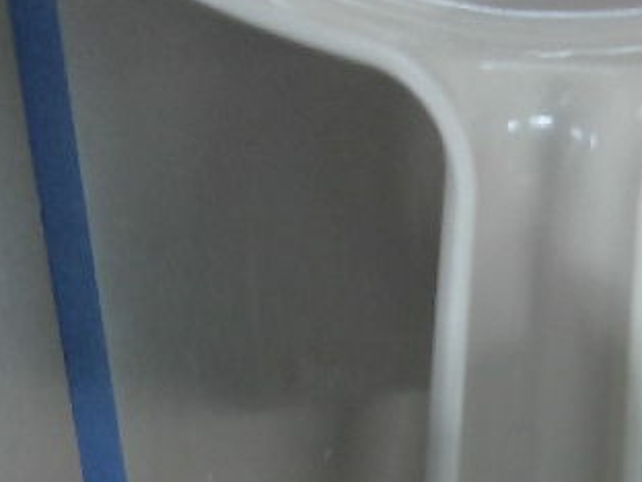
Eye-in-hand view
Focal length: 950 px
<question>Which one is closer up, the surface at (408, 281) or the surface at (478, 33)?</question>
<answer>surface at (478, 33)</answer>
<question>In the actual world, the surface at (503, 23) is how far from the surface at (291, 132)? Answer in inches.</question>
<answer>2.1</answer>
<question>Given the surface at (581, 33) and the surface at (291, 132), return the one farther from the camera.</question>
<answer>surface at (291, 132)</answer>
